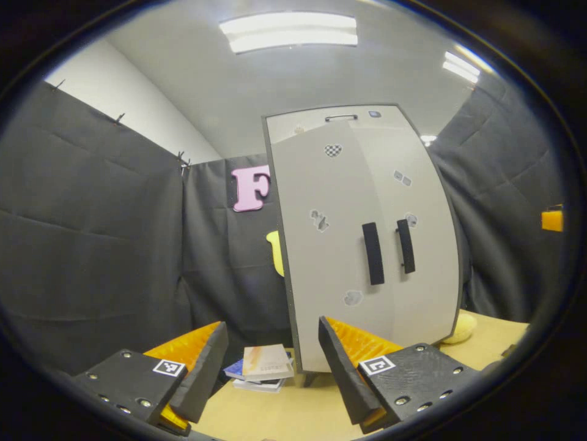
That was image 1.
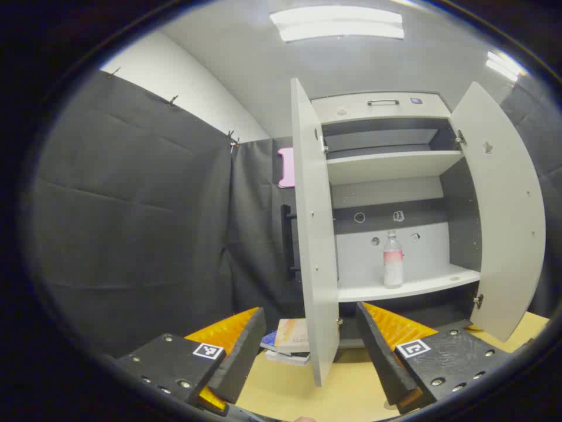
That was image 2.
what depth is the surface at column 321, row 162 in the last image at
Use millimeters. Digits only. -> 458
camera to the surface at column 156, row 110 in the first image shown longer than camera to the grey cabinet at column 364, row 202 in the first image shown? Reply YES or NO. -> YES.
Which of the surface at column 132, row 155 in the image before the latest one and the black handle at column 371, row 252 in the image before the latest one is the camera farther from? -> surface at column 132, row 155 in the image before the latest one
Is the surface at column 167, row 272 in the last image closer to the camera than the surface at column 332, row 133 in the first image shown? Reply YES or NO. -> NO.
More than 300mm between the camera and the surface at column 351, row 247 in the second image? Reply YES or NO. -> YES.
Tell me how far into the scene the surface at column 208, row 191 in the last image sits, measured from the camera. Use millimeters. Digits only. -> 1109
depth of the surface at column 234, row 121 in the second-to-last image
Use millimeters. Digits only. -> 2262
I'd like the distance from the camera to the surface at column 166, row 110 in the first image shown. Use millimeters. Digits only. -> 1476
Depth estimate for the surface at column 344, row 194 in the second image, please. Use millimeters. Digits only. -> 784
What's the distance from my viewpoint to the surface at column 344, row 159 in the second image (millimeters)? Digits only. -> 555
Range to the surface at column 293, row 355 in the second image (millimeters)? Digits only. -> 490
